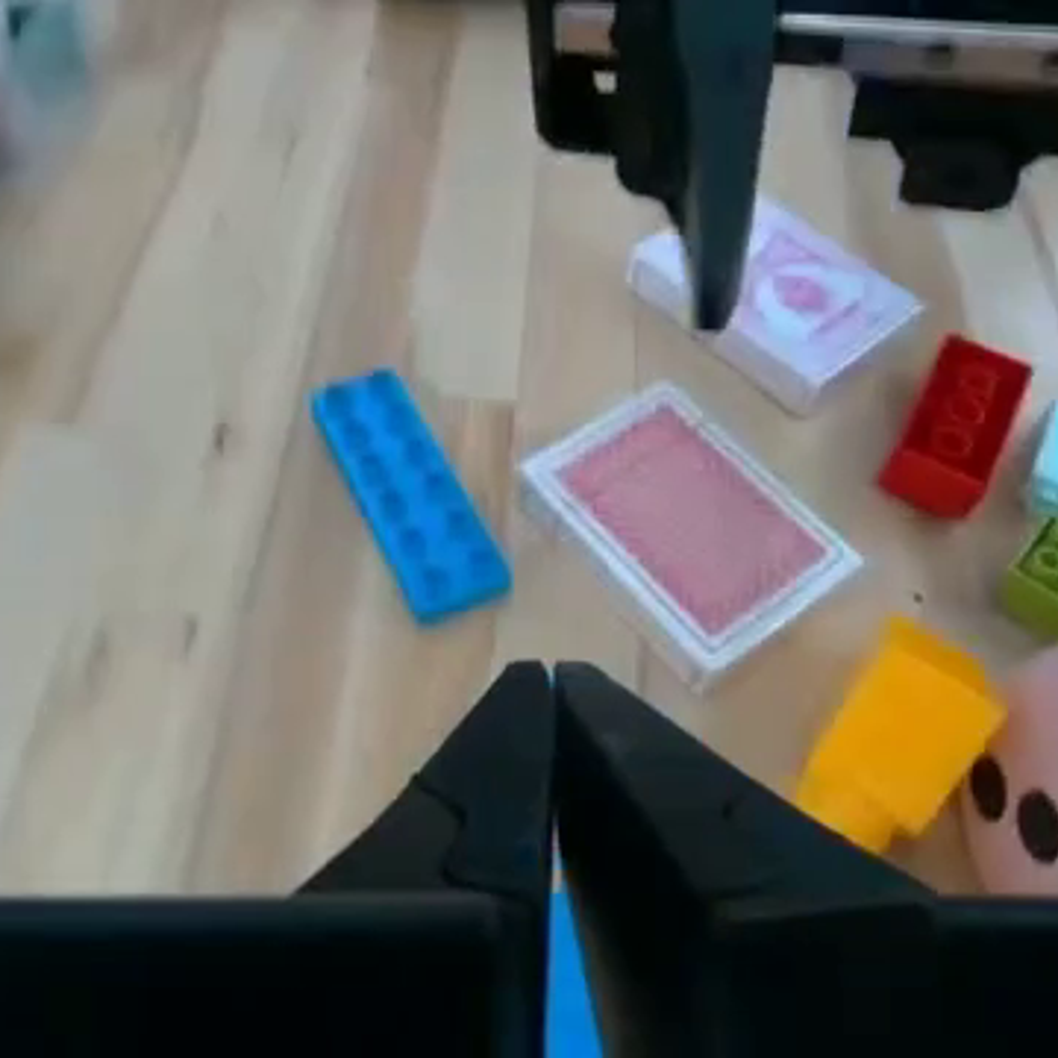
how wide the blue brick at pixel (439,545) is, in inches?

~1.3in

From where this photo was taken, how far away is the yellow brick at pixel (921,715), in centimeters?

~23.9cm

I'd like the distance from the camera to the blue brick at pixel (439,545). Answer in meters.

~0.300m

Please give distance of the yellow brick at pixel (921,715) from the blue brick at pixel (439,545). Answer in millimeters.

~144mm

